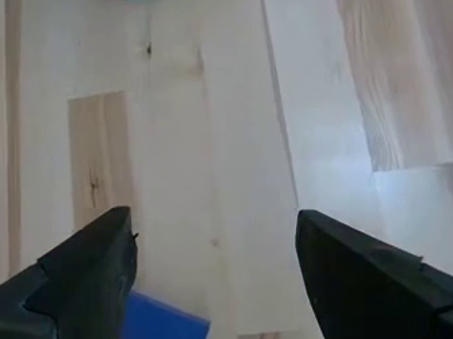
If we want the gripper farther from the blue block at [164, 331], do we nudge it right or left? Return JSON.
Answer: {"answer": "right"}
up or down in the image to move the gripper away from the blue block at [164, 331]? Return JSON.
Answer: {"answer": "up"}
